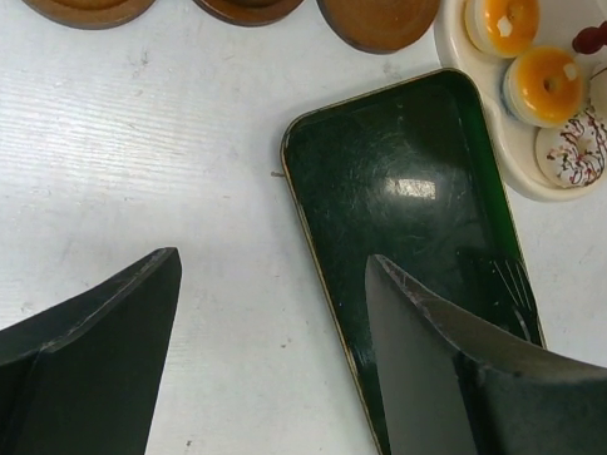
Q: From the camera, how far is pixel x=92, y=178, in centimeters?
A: 32.5 centimeters
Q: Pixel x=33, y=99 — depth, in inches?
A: 12.1 inches
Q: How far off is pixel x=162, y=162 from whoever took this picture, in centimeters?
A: 34.1 centimeters
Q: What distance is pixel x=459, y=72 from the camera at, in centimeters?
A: 39.5 centimeters
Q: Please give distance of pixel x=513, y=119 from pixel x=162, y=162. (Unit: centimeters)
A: 30.8 centimeters
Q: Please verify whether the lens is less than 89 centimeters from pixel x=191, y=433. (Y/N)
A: Y
